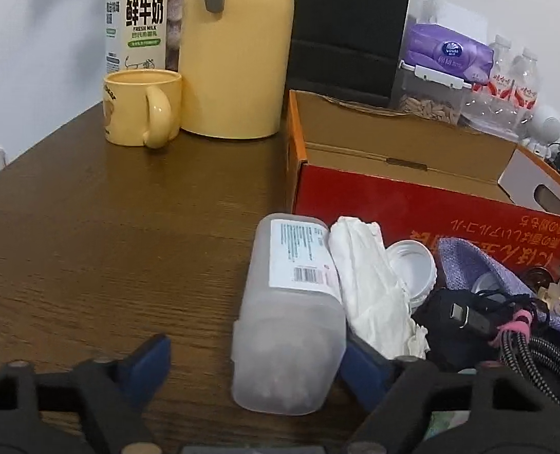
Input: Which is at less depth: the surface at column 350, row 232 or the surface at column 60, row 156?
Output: Between the surface at column 350, row 232 and the surface at column 60, row 156, the one closer to the camera is the surface at column 350, row 232.
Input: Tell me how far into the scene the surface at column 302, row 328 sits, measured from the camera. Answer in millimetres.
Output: The distance between the camera and the surface at column 302, row 328 comes out to 145 mm.
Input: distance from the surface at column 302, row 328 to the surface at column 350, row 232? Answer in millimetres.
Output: The straight-line distance between the surface at column 302, row 328 and the surface at column 350, row 232 is 57 mm.
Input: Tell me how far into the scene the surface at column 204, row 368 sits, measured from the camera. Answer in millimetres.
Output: The camera sees the surface at column 204, row 368 at a depth of 188 mm.
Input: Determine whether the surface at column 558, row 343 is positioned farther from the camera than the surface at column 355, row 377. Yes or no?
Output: Yes.
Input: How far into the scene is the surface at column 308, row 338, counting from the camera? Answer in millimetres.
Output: In camera coordinates, the surface at column 308, row 338 has a depth of 145 mm.
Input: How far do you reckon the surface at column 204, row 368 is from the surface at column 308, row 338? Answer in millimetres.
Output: Measured in 3D, the distance from the surface at column 204, row 368 to the surface at column 308, row 338 is 73 mm.
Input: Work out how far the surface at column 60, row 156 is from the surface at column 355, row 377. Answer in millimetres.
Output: A string stretched from the surface at column 60, row 156 to the surface at column 355, row 377 would measure 398 mm.
